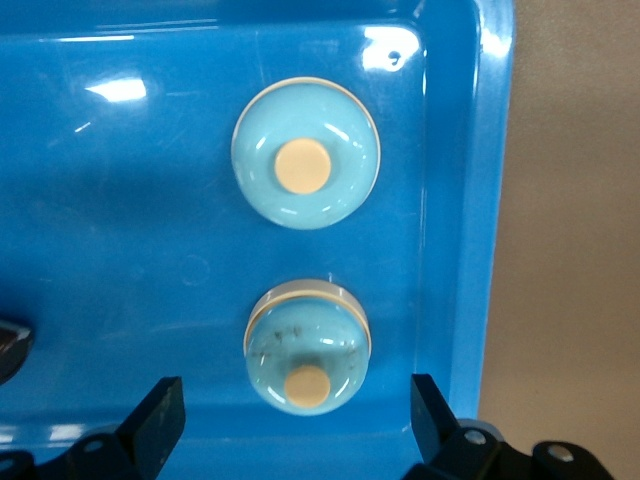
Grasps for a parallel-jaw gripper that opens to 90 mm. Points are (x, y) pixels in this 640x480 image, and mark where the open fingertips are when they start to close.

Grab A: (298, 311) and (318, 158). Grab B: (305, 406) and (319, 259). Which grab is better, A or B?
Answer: B

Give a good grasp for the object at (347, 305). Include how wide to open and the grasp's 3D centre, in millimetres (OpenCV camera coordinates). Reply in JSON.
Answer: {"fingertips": [[221, 345], [391, 347]], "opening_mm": 85, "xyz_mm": [-8, 53, 194]}

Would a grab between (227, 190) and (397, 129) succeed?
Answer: Yes

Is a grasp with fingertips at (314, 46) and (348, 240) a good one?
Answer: Yes

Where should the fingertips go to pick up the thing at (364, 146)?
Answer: [[210, 123], [399, 177]]

